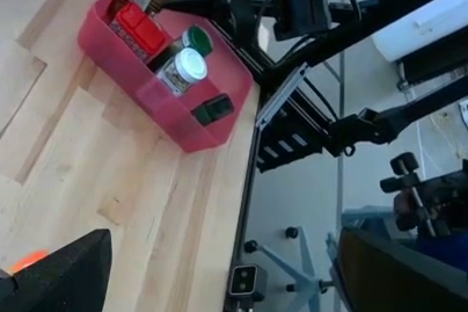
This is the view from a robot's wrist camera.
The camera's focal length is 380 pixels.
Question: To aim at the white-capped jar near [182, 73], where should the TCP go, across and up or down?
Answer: Left: 24 millimeters and up: 17 millimeters.

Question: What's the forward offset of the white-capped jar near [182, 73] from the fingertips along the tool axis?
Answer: About 396 millimeters.

